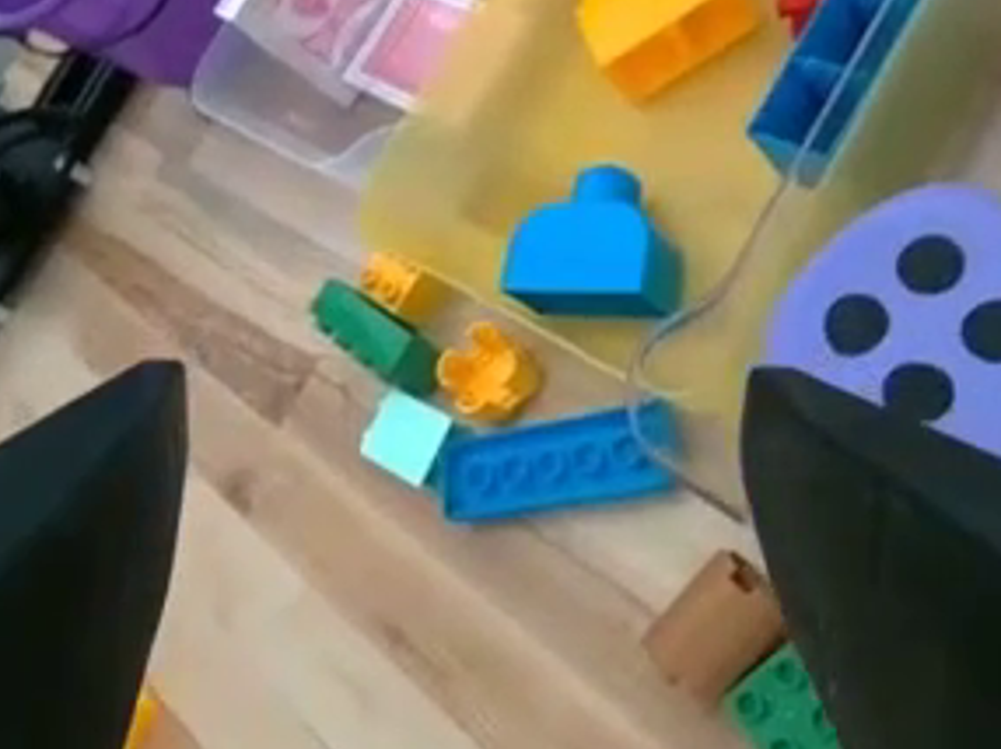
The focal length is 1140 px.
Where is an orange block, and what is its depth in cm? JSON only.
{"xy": [666, 12], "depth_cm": 46.2}
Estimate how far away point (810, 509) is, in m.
0.093
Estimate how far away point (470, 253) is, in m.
0.511
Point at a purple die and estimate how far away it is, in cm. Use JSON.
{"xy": [946, 316], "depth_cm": 29.9}
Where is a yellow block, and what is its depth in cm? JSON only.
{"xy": [404, 285], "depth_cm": 51.6}
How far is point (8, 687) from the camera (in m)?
0.067
